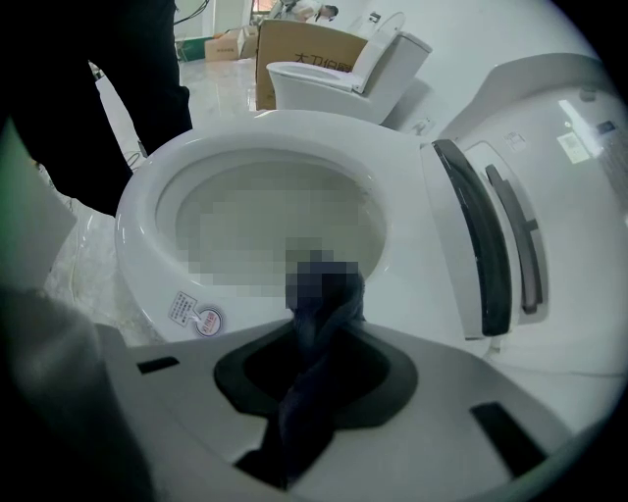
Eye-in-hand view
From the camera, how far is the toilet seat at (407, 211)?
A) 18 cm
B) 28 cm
A)
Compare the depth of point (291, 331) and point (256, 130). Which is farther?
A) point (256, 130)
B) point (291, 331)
A)
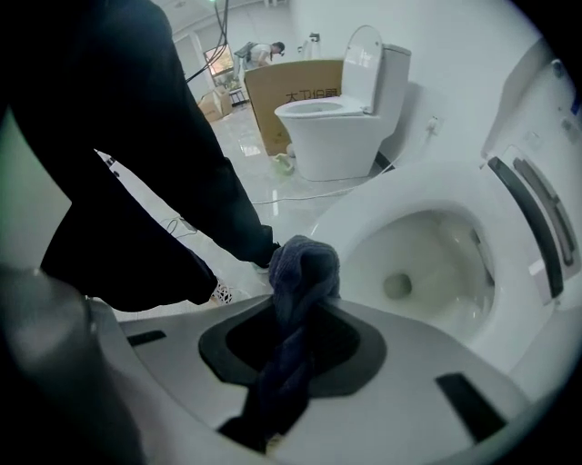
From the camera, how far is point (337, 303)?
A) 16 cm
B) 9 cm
B)
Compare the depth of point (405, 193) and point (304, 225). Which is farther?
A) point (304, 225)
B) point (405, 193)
A)
